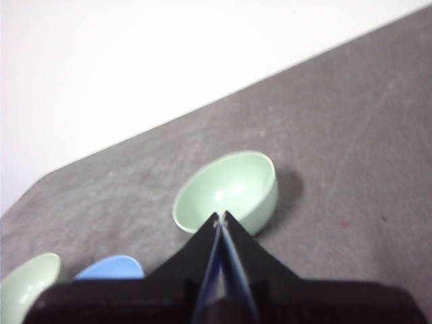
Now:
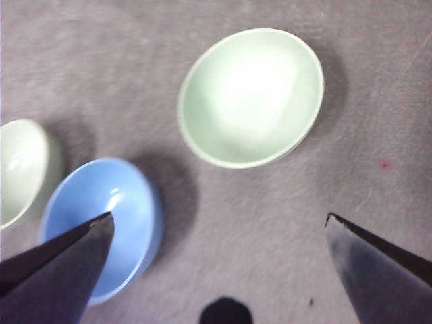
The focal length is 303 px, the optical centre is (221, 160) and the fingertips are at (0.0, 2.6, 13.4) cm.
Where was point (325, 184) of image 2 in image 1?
[301, 250]
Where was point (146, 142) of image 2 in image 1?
[145, 261]
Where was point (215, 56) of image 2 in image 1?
[203, 177]
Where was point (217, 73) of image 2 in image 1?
[205, 190]
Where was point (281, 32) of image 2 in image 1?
[248, 153]
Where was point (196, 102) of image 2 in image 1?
[189, 210]
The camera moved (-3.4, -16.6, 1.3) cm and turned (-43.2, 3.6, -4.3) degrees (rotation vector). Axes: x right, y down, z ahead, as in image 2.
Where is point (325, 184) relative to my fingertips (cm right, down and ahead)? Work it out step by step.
Match in image 1: (301, 250)
Lens distortion: small
With the camera's turn undone = (301, 250) rotated by (43.2, -3.6, 4.3) degrees = (287, 14)
Parallax in y = 14 - 184 = -170 px
Pixels from centre = 14 - 160 = -146 px
Depth = (focal length * move down - pixels from centre * move ahead) / parallax = (303 * (-16.6) - (-146) * 1.3) / (-170) = (-5029.8 - (-189.8)) / (-170) = -4840 / (-170) = 28.5 cm
Right of the camera = (x - centre x) * depth / focal length = (325 - 221) * 28.5 / 303 = 9.8 cm
Down from the camera = (y - centre y) * depth / focal length = (184 - 160) * 28.5 / 303 = 2.3 cm
From the fingertips = (right, down, depth) - fingertips = (9.8, 2.3, 28.5) - (0.0, 2.6, 13.4) = (9.8, -0.3, 15.1) cm
Between the fingers? no
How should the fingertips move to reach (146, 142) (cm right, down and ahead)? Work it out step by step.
Match in image 1: (145, 261)
Lens distortion: small
With the camera's turn undone = (145, 261) rotated by (43.2, -3.6, 4.3) degrees = (120, 12)
Parallax in y = 12 - 142 = -130 px
Pixels from centre = 12 - 160 = -148 px
Depth = (focal length * move down - pixels from centre * move ahead) / parallax = (303 * (-16.6) - (-148) * 1.3) / (-130) = (-5029.8 - (-192.4)) / (-130) = -4837.4 / (-130) = 37.2 cm
Right of the camera = (x - centre x) * depth / focal length = (146 - 221) * 37.2 / 303 = -9.2 cm
Down from the camera = (y - centre y) * depth / focal length = (142 - 160) * 37.2 / 303 = -2.2 cm
From the fingertips = (right, down, depth) - fingertips = (-9.2, -2.2, 37.2) - (0.0, 2.6, 13.4) = (-9.2, -4.8, 23.8) cm
Between the fingers? no
